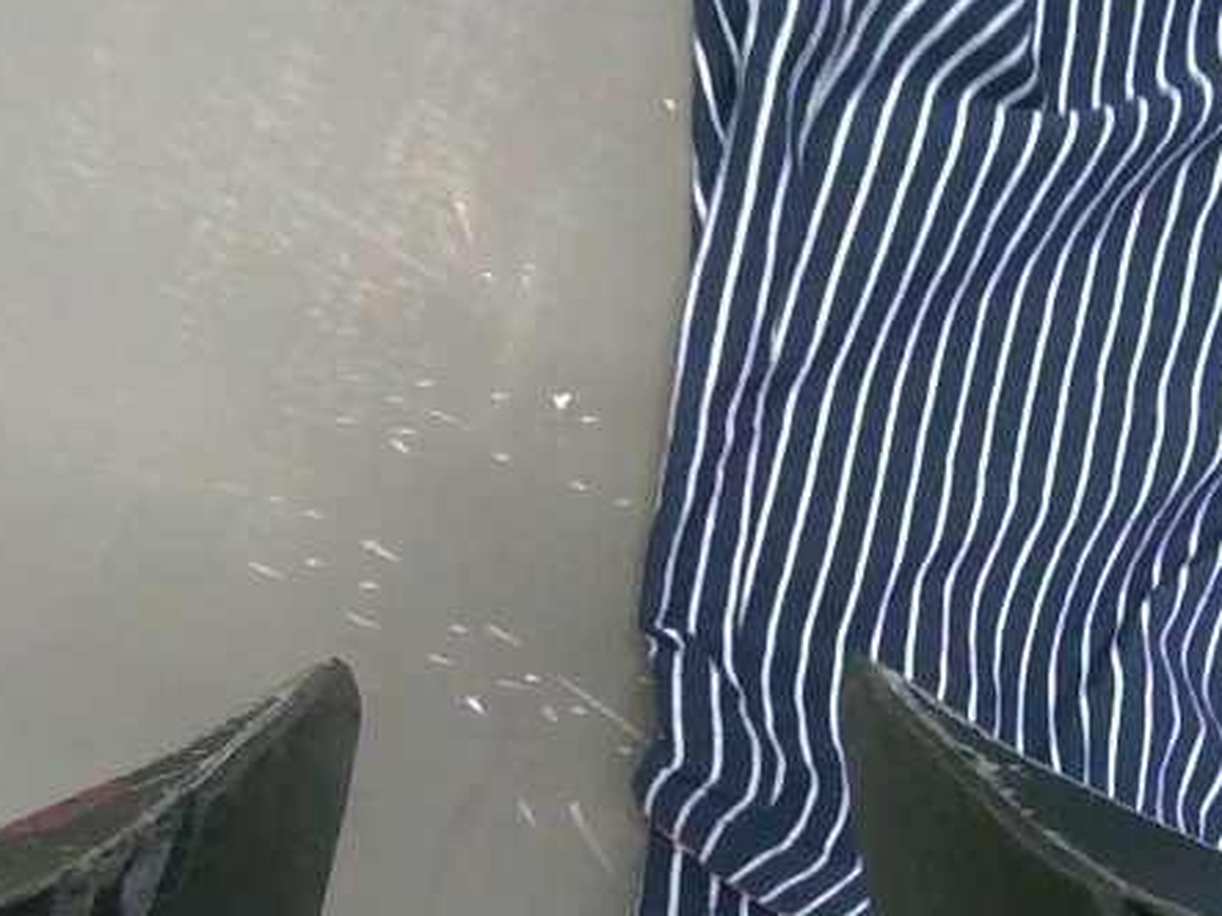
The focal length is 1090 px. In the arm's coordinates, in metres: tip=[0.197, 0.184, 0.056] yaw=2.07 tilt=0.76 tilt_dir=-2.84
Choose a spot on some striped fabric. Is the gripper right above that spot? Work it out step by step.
Striped fabric: at (1093, 387)
Spot straight below the gripper: (548, 628)
Offset right in the image: about 0.101 m
Offset up in the image: about 0.045 m
Image right, in the arm's axes = (cos(yaw), sin(yaw)) = (cos(2.07), sin(2.07)) = (-0.479, 0.878)
Image up, in the arm's axes = (-sin(yaw), cos(yaw)) = (-0.878, -0.479)
Move = offset right * image right + offset up * image up = 0.101 * (-0.479, 0.878) + 0.045 * (-0.878, -0.479) = (-0.088, 0.067) m
Target = tip + move = (0.197, 0.184) + (-0.088, 0.067) = (0.109, 0.251) m
Length of the move = sqrt((-0.088)^2 + 0.067^2) = 0.111 m
Lined up (within 0.02 m)? 0.111 >= 0.02, so no
